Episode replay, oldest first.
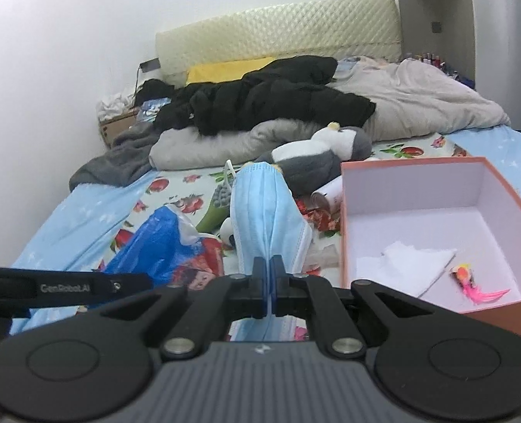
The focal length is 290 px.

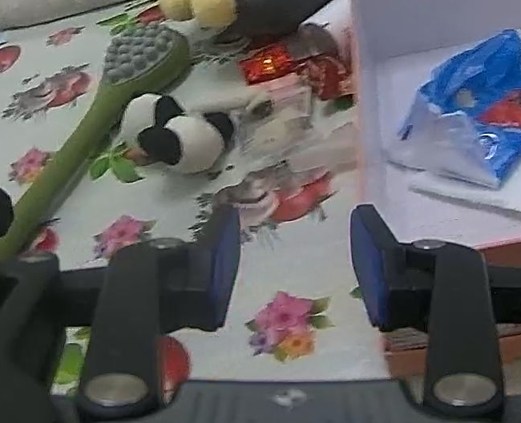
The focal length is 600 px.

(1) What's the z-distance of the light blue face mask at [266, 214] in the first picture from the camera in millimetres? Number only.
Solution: 179
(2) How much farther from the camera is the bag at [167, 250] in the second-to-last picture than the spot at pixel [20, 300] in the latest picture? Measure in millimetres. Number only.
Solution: 146
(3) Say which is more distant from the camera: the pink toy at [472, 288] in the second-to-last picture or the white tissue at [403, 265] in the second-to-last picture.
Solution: white tissue
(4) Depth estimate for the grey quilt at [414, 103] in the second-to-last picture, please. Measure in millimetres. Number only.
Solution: 846
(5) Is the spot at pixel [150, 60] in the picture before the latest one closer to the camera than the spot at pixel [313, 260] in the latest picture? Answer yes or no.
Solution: No.
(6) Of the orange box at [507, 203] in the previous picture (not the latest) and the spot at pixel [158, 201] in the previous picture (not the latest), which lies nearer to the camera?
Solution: orange box at [507, 203] in the previous picture (not the latest)
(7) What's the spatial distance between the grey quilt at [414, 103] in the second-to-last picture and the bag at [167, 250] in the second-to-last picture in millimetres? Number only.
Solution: 961
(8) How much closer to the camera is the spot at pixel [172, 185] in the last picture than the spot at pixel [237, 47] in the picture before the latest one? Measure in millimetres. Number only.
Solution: 1280
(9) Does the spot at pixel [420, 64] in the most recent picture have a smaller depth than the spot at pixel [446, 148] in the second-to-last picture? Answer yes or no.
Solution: Yes.
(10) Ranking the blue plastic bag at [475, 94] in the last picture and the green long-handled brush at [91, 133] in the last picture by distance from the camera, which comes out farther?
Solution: green long-handled brush
